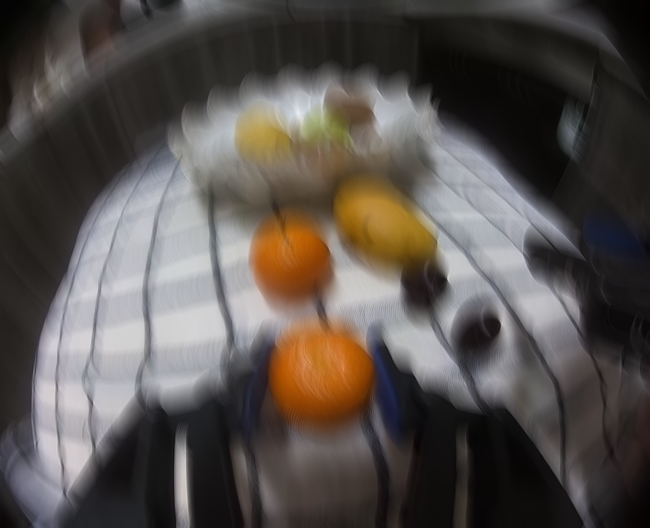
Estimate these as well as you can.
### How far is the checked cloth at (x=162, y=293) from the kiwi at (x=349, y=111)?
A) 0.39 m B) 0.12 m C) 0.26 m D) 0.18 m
C)

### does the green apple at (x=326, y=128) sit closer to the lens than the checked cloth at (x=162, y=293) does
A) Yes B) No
B)

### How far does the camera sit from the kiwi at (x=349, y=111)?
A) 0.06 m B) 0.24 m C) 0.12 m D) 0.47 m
B)

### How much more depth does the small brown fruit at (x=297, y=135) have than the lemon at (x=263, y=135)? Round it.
0.03 m

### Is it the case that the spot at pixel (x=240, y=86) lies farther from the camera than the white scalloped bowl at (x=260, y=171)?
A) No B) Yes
B)

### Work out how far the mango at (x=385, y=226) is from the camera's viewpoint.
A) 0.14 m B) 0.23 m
A)

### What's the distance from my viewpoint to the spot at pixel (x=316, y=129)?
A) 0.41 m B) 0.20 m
B)

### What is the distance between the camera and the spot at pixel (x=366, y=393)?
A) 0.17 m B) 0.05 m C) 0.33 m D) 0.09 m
D)

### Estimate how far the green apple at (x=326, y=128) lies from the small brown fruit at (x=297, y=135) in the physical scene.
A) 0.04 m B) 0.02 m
A)

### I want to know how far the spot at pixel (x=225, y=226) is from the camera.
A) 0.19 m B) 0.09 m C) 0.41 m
A)

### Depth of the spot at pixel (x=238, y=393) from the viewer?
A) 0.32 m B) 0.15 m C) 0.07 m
C)

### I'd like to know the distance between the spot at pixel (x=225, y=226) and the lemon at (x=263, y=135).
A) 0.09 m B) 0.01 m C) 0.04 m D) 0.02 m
A)

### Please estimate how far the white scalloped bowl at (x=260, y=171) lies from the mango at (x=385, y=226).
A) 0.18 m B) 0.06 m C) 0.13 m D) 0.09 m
D)

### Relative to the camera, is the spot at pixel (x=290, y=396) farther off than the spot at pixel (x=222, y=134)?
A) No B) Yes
A)

